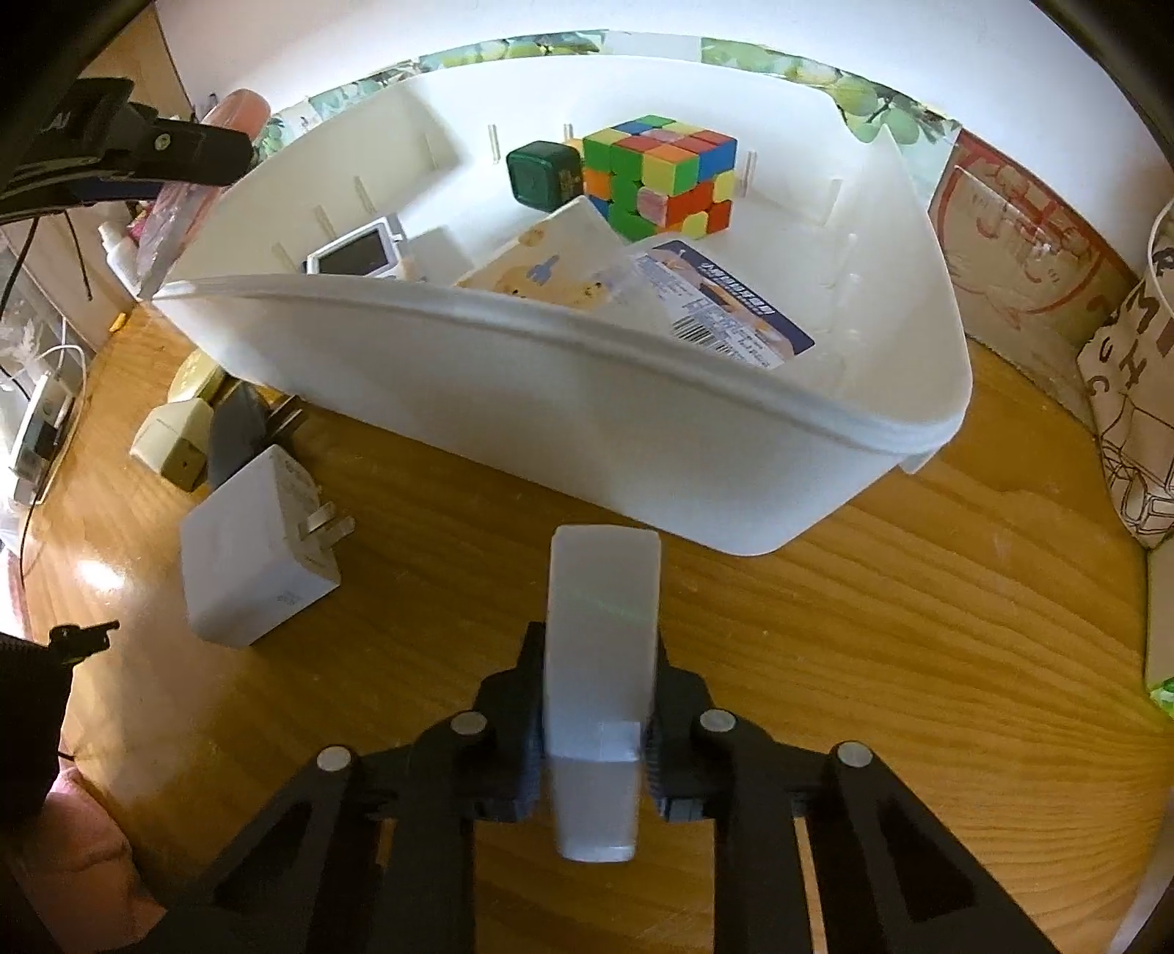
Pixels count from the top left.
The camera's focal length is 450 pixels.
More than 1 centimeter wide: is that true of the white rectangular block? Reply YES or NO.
YES
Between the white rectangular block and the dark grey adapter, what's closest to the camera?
The white rectangular block sits closer.
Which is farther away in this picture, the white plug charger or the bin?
The white plug charger lies farther out.
